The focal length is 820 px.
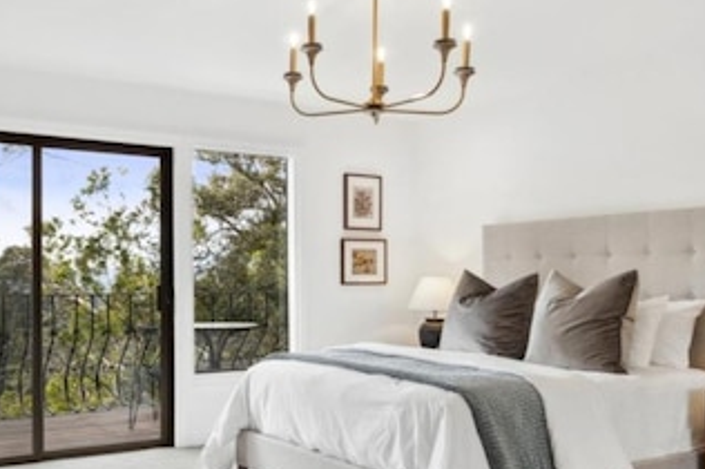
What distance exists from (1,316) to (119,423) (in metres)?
1.10

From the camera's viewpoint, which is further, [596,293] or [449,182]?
[449,182]

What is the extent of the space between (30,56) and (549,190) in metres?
3.38

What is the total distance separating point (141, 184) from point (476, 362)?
260 cm

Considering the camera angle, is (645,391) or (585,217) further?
(585,217)

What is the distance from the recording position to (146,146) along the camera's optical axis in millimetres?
5429

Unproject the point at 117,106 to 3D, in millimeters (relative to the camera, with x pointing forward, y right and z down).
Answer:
(5282, -1532, -831)

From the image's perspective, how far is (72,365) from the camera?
5148 millimetres

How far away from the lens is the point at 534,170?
18.6 feet

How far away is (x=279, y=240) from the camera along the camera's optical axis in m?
6.06

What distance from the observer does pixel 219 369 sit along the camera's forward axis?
570 cm

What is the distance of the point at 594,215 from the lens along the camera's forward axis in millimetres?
5230

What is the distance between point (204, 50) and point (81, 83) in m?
1.07

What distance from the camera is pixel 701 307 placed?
445 centimetres

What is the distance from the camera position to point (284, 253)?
6080 mm

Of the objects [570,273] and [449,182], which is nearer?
[570,273]

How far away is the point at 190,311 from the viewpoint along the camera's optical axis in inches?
216

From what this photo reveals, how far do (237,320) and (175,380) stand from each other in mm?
647

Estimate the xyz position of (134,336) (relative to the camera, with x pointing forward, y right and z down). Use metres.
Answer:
(5.39, -1.46, 0.68)

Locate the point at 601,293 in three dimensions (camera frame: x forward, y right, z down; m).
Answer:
(4.34, 1.30, 0.31)

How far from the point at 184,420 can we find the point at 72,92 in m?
2.26

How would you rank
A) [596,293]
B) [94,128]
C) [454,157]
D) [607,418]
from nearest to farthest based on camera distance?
[607,418] → [596,293] → [94,128] → [454,157]

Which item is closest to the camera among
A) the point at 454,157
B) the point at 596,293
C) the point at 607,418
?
the point at 607,418
